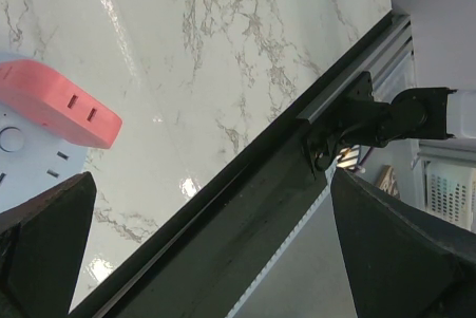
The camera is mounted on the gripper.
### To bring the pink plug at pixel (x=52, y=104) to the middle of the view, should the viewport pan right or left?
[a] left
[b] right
[a] left

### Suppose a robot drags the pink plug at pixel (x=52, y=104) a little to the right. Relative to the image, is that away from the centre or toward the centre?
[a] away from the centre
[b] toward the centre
[b] toward the centre

